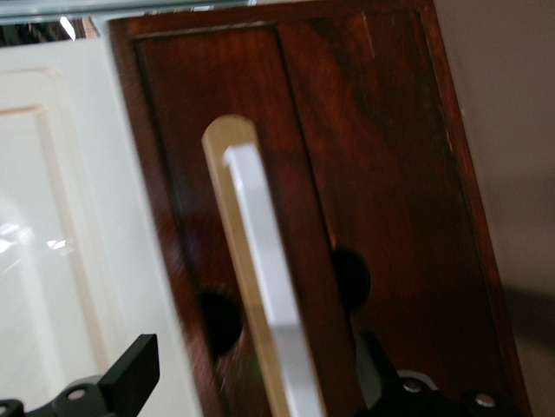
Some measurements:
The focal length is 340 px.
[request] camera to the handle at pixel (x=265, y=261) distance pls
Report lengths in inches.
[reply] Somewhere near 6.3 inches.
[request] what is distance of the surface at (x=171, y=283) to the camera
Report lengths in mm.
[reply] That's 178 millimetres.
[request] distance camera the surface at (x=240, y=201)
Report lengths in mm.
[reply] The surface at (x=240, y=201) sits about 160 millimetres away.
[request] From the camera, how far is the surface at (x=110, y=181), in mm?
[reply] About 176 millimetres from the camera.
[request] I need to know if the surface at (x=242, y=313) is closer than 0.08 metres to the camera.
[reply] nope
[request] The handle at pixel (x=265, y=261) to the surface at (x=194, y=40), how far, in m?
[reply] About 0.125 metres.
